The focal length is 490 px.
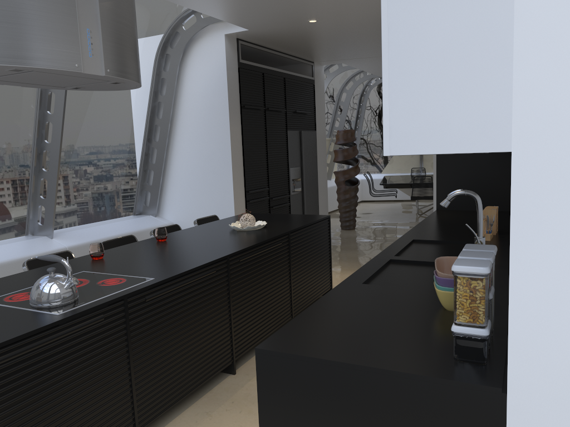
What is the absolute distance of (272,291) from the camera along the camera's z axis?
3932mm

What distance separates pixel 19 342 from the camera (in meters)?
1.98

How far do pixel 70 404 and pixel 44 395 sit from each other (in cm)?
16

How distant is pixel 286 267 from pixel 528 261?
9.59ft

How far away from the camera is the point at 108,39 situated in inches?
95.1

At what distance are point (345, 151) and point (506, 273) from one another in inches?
252

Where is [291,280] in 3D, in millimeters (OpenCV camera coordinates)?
(55, 574, 4223)

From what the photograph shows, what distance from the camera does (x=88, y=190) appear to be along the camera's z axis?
582 centimetres

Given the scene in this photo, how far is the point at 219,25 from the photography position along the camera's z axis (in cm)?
581

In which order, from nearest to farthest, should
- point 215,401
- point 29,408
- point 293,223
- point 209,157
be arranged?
1. point 29,408
2. point 215,401
3. point 293,223
4. point 209,157

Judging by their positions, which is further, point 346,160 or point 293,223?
point 346,160

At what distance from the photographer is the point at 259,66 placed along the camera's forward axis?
6456 mm

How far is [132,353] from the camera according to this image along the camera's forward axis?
8.33ft

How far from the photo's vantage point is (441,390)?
1472 millimetres

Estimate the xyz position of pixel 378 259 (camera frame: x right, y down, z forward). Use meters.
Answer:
(0.57, 0.28, 3.01)

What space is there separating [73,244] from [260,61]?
416cm

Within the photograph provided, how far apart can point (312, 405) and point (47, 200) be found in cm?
437

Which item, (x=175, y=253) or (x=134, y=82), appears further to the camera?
(x=175, y=253)

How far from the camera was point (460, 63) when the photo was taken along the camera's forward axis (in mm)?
1326

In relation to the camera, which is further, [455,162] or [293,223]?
[455,162]

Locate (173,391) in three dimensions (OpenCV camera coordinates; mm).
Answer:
(-644, 1031, 2862)

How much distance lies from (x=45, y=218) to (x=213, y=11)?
2.74 m

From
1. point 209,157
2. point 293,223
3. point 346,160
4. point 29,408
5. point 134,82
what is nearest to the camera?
point 29,408
